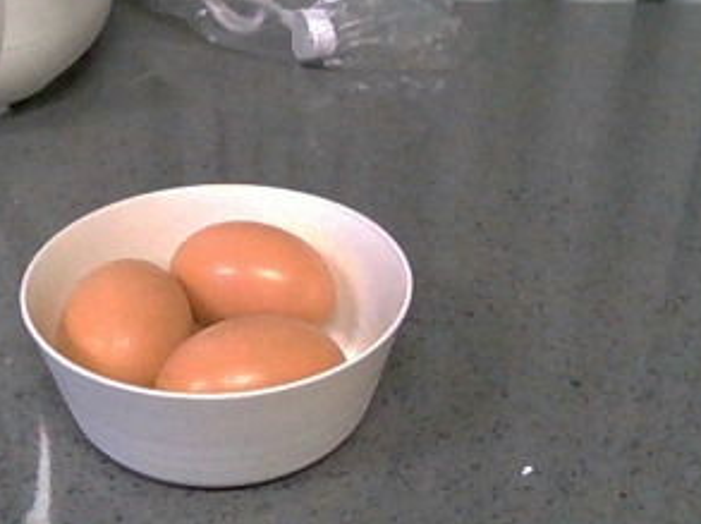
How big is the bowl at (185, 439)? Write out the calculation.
Actual size: about 11.0 cm
Edge pixels: (32, 336), (393, 336)
Size in the image = 393 - 32 = 361 px
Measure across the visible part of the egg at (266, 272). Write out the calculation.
Actual size: about 5.3 cm
Edge pixels: (173, 272), (331, 272)
Size in the image = 331 - 173 = 158 px
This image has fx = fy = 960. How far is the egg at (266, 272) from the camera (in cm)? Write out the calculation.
Depth = focal length * actual size / size in the image = 960 * 5.3 / 158 = 32.2 cm
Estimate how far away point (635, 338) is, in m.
0.344
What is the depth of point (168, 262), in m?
0.335
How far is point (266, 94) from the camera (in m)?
0.556
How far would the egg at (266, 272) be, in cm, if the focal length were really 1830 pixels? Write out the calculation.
Depth = focal length * actual size / size in the image = 1830 * 5.3 / 158 = 61.4 cm
